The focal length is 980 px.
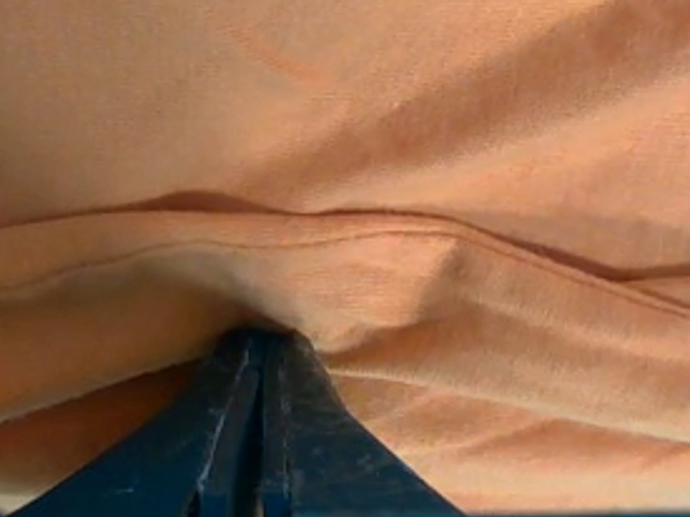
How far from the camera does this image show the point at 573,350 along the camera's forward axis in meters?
0.162

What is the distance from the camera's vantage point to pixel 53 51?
10.8 centimetres

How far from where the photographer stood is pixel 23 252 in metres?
0.121

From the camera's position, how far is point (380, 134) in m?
0.127

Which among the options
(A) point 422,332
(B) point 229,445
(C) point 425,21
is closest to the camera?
(B) point 229,445

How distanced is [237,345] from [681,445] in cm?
10.2

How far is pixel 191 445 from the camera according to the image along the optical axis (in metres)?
0.096

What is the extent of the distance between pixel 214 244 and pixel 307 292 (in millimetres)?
16

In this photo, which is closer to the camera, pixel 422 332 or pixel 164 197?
pixel 164 197

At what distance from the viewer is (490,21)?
0.392 ft

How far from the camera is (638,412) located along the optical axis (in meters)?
0.174

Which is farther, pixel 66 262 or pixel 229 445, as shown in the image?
pixel 66 262

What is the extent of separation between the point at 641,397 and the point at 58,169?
10.7cm

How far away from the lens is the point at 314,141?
0.126 metres

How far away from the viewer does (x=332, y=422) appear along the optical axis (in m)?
0.103

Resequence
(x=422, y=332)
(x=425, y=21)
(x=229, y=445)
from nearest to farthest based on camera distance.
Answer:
(x=229, y=445) → (x=425, y=21) → (x=422, y=332)

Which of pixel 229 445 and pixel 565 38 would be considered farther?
pixel 565 38

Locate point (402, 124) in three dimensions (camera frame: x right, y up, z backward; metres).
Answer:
(0.007, 0.017, -0.127)

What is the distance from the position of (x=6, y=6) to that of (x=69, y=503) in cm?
5.4

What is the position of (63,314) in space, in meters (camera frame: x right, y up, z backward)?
(-0.037, -0.007, -0.127)

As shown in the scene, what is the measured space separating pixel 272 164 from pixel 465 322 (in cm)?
4.4

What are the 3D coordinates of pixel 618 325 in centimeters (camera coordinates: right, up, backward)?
(4.5, -1.1, -16.4)

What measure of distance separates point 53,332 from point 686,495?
136 mm
